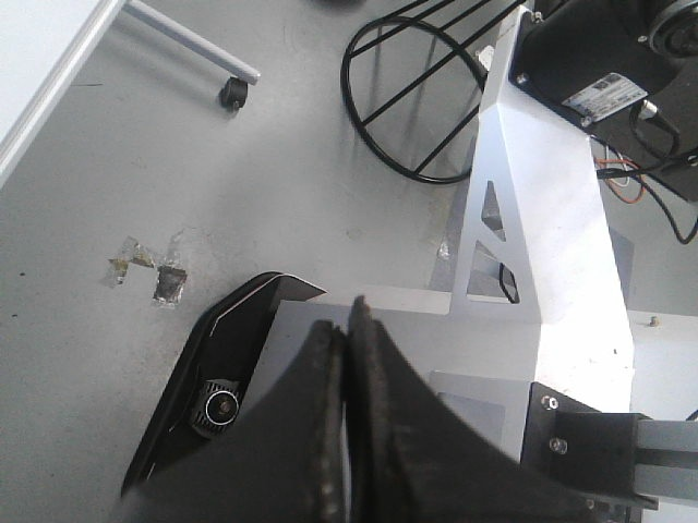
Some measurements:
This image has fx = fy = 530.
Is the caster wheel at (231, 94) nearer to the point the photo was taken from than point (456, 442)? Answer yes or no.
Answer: No
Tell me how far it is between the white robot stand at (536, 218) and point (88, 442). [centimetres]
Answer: 76.1 centimetres
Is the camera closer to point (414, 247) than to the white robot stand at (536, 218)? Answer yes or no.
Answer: No
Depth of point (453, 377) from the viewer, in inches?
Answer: 17.9 inches
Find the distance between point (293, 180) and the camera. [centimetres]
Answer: 108.6 centimetres
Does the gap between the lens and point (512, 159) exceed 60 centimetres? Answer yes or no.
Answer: No
